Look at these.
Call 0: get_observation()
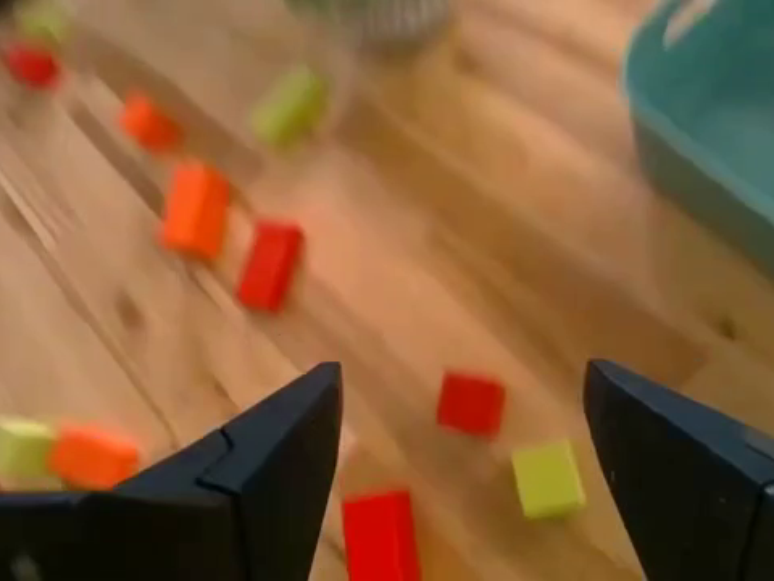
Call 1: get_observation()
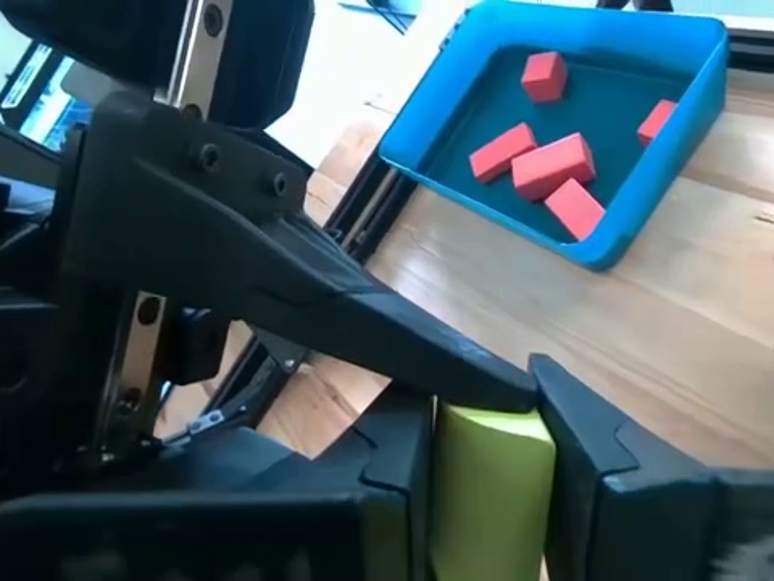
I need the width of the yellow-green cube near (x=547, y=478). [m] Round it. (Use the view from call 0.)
0.03 m
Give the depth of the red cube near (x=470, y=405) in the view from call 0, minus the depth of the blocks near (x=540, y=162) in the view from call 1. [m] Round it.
-0.17 m
